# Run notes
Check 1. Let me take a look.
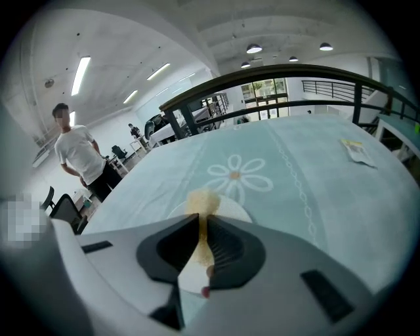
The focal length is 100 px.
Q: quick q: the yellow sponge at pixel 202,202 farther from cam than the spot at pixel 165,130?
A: No.
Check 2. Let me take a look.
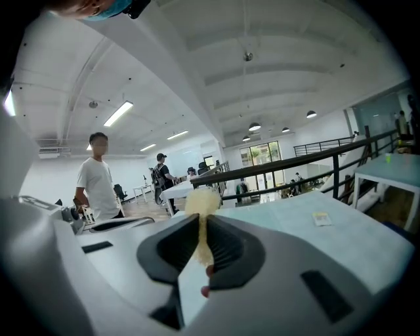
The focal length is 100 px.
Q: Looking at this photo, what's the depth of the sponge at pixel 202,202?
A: 11.6 centimeters.
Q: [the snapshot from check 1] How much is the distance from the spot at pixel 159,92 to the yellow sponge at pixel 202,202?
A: 589.6 centimeters.
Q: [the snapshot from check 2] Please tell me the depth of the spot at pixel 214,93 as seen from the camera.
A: 300.7 centimeters.
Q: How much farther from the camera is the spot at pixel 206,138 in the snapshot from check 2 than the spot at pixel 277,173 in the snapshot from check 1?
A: 519.5 centimeters.
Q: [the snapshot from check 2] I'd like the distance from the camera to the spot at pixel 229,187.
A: 354.3 centimeters.
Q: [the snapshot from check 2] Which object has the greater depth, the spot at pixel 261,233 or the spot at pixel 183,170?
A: The spot at pixel 183,170.
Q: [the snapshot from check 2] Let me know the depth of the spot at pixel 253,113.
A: 444.4 centimeters.
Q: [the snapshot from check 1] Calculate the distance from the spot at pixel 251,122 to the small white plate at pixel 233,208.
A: 43.1 centimeters.
